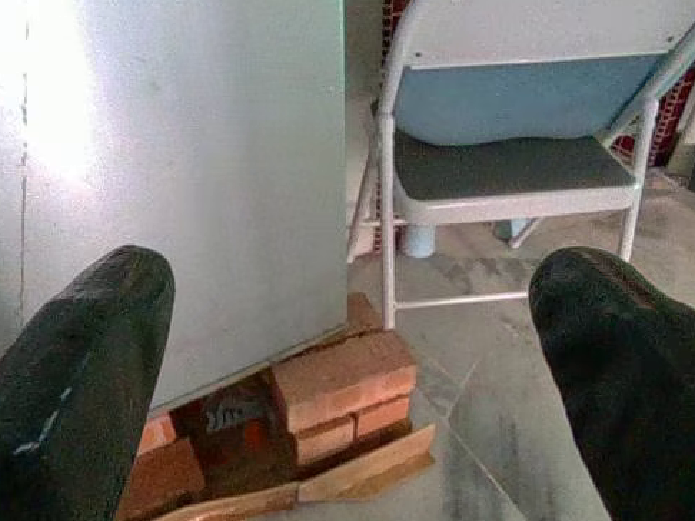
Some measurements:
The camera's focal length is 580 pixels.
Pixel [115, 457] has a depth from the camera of 7.6 cm.
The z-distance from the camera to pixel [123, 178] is 56.1 cm.
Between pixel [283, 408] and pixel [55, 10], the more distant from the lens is pixel [283, 408].
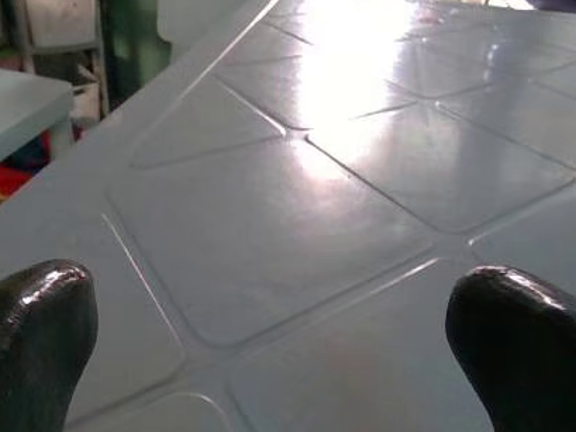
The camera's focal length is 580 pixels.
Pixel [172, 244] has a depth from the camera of 19.7 cm.
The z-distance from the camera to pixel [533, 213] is 24.5 cm.
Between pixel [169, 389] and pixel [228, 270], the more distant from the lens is pixel [228, 270].
